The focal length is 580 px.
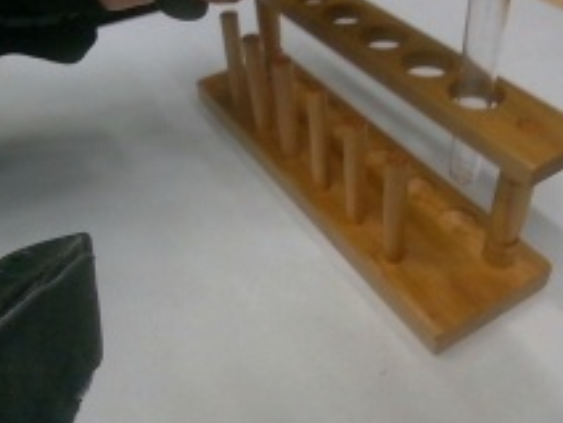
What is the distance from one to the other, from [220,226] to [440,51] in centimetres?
13.9

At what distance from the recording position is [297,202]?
1.007 ft

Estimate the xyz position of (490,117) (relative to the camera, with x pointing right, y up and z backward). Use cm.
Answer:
(7.9, 3.5, -21.2)

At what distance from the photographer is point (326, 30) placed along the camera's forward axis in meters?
0.275

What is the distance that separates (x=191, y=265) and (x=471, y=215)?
0.458ft

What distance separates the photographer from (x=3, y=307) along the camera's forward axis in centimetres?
6.9

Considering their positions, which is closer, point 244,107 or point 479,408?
point 479,408

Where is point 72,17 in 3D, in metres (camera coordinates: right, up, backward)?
(-0.097, 0.091, -0.278)

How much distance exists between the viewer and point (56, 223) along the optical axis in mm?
318

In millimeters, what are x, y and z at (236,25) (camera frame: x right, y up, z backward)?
(-24, 102, -320)

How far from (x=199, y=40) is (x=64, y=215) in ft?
0.653

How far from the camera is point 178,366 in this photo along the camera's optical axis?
9.67 inches

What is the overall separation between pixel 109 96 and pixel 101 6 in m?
0.146

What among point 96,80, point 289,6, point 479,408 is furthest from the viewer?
point 96,80

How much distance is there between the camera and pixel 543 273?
246mm

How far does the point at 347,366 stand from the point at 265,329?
0.041 meters

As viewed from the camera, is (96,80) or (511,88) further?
(96,80)

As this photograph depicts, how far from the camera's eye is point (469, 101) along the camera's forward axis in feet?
0.761

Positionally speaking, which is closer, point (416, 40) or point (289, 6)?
point (416, 40)

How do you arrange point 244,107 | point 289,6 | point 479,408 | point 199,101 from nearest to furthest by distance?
point 479,408
point 289,6
point 244,107
point 199,101

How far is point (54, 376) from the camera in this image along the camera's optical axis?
0.256 ft

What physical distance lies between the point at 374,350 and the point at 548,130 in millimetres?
113

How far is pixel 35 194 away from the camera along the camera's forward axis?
33.8 cm
